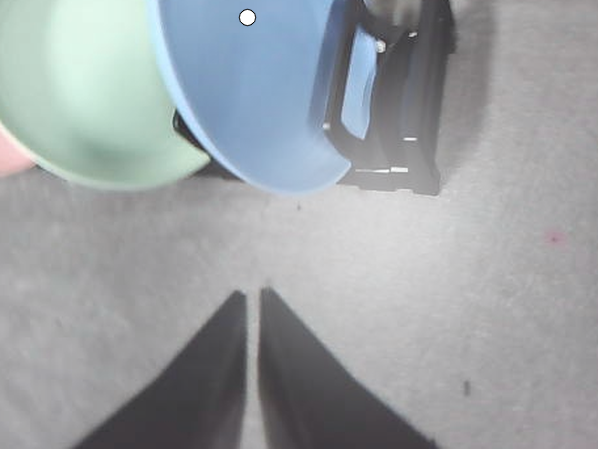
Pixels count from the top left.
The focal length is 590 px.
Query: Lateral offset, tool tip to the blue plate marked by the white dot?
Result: left 0.1 in
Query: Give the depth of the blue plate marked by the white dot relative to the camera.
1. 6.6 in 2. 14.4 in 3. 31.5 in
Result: 2.
